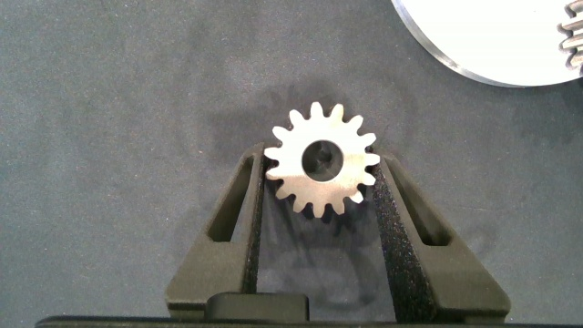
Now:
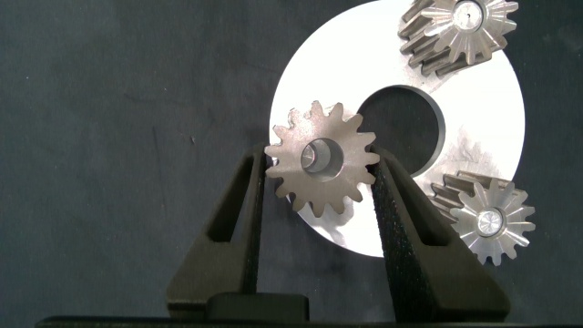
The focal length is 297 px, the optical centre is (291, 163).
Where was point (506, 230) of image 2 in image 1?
out of view
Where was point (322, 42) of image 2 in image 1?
out of view
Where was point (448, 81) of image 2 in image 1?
out of view
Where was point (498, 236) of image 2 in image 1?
out of view
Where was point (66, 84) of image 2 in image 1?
out of view
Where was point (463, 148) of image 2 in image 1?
out of view
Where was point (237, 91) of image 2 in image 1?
out of view
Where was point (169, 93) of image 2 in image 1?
out of view
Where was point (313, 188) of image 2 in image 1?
moved
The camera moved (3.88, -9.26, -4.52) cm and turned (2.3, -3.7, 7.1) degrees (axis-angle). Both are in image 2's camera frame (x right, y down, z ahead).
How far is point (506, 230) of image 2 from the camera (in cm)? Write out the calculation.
Match in image 1: out of view, so can't triangulate
Estimated depth ≈ 13.5 cm
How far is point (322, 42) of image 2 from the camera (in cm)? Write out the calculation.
Match in image 1: out of view, so can't triangulate
Estimated depth ≈ 15.0 cm
